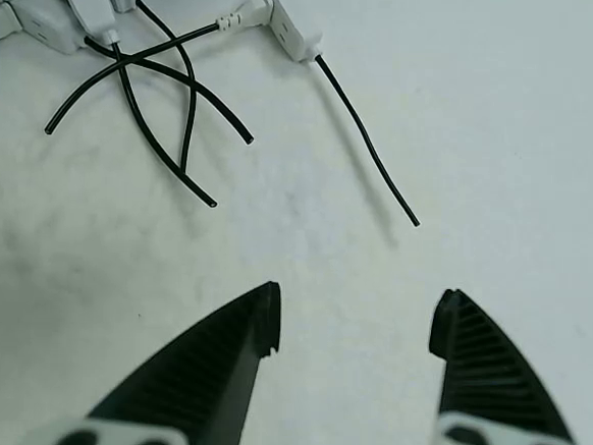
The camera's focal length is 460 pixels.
(1) What depth would a depth sensor at the camera report for the spot at pixel x=117, y=278? Roughly is fine. Write numbers in words.
Solution: ten inches
(2) How far is the spot at pixel x=117, y=278 to the spot at pixel x=15, y=77? Roughly is fine. Write numbers in words.
Solution: six inches
(3) From this vantage point, how far off is the spot at pixel x=15, y=77? Roughly is fine. Write numbers in words.
Solution: eleven inches
(4) For this image, determine the depth of the spot at pixel x=436, y=236. Roughly is fine. Write numbers in words.
Solution: twelve inches
(5) If I'm looking through this camera, how far away is the spot at pixel x=371, y=100? Roughly is fine. Write numbers in words.
Solution: thirteen inches
(6) Find the depth of the spot at pixel x=359, y=149. Roughly is fine. Write numbers in words.
Solution: twelve inches
